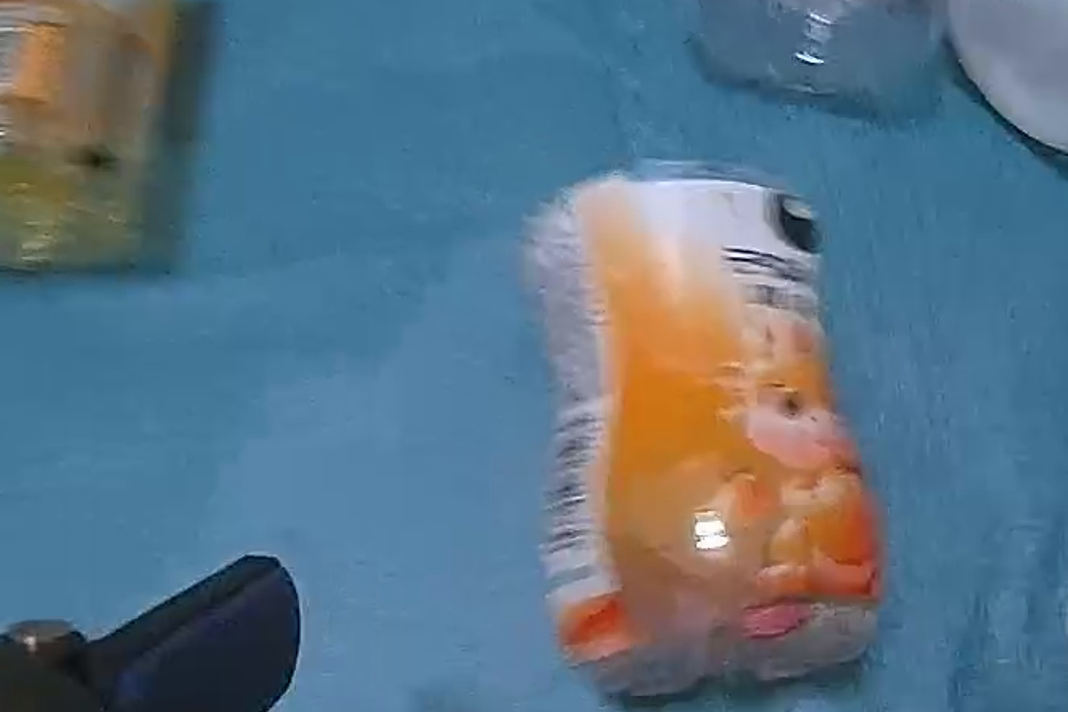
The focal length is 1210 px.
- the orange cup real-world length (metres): 0.089
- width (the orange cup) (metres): 0.048
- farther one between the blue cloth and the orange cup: blue cloth
